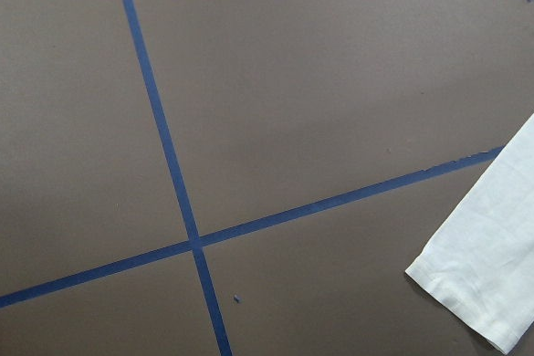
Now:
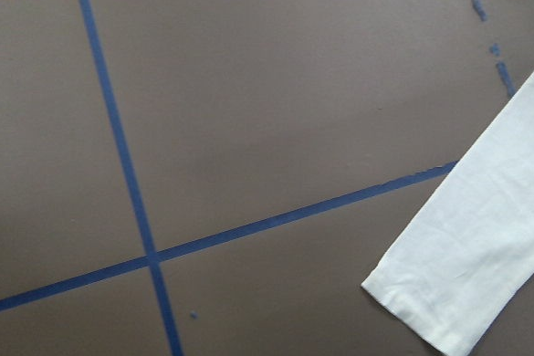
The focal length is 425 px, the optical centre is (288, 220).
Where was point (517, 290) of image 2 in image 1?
out of view
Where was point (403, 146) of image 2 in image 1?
[448, 132]
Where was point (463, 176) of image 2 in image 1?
[509, 162]
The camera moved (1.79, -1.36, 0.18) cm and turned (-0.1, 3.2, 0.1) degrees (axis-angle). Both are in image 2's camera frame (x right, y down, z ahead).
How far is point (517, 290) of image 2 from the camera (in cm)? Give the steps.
In image 1: out of view, so can't triangulate
Depth ≈ 40.6 cm
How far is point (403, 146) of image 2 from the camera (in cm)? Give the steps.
In image 1: (448, 132)
Lens distortion: small
Without the rotation = (448, 132) rotated by (0.1, -3.2, -0.1) degrees = (421, 133)
Shift in x = 421 - 403 = 18 px
Pixels from centre = 421 - 288 = 133 px
Depth = (focal length * move right - pixels from centre * move ahead) / shift = (425 * 1.79 - 133 * 0.18) / 18 = (760.75 - 23.94) / 18 = 736.81 / 18 = 40.9 cm
